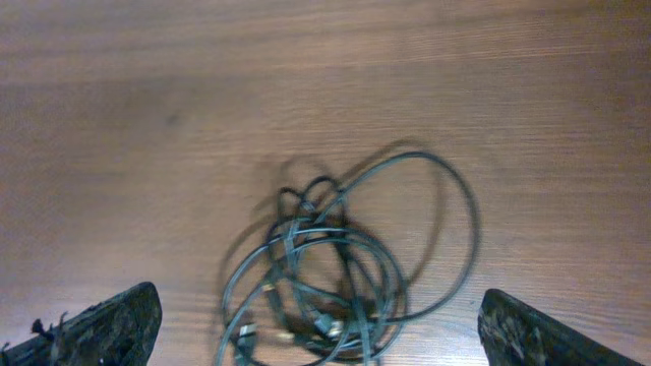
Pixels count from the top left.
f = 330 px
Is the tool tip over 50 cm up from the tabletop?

No.

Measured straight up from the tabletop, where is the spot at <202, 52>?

Its height is 0.0 cm.

